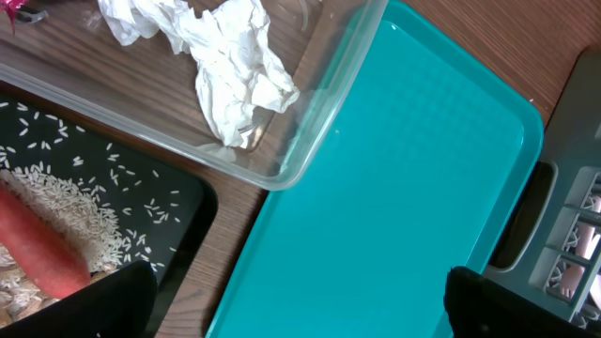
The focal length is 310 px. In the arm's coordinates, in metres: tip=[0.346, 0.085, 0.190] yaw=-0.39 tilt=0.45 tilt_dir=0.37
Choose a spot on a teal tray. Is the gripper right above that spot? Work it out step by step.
Teal tray: at (392, 212)
Where the gripper would land: (229, 175)
Gap right in the image ≈ 0.180 m
Gap up in the image ≈ -0.050 m
Image right, in the arm's axes = (cos(yaw), sin(yaw)) = (cos(-0.39), sin(-0.39)) = (0.925, -0.380)
Image up, in the arm's axes = (-sin(yaw), cos(yaw)) = (0.380, 0.925)
Move = gap right × image right + gap up × image up = 0.180 × (0.925, -0.380) + (-0.050) × (0.380, 0.925) = (0.148, -0.115) m
Target = tip + move = (0.346, 0.085) + (0.148, -0.115) = (0.494, -0.030) m
Distance to move = √(0.148² + (-0.115)²) = 0.187 m
Lined up (within 0.02 m)? 0.187 ≥ 0.02, so no
